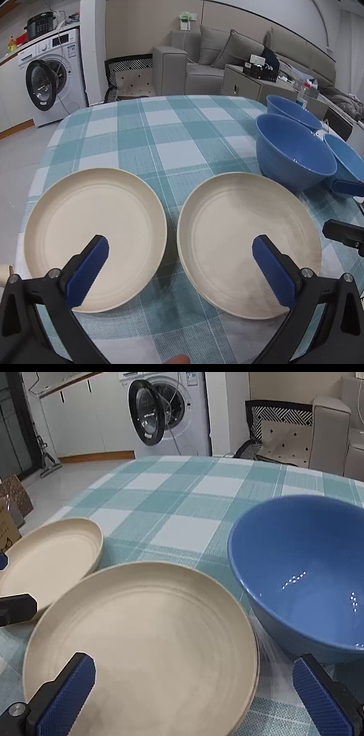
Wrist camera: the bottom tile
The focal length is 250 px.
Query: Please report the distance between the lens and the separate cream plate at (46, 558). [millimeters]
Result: 345 mm
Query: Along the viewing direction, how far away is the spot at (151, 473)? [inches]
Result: 20.8 in
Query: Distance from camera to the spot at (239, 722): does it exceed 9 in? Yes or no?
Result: no
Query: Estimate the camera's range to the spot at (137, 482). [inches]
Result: 19.8 in
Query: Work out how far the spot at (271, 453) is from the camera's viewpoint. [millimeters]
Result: 1769 mm
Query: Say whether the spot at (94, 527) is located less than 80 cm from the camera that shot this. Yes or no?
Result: yes
